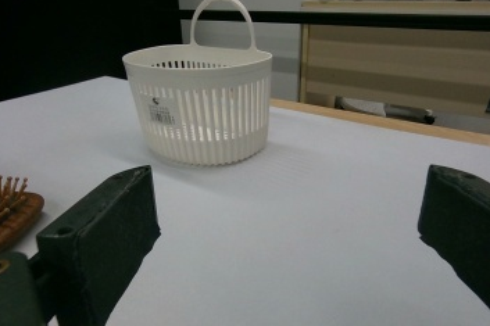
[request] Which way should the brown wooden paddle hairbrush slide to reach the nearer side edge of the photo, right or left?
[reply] left
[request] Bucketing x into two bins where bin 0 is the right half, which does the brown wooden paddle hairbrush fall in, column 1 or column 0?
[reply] column 1
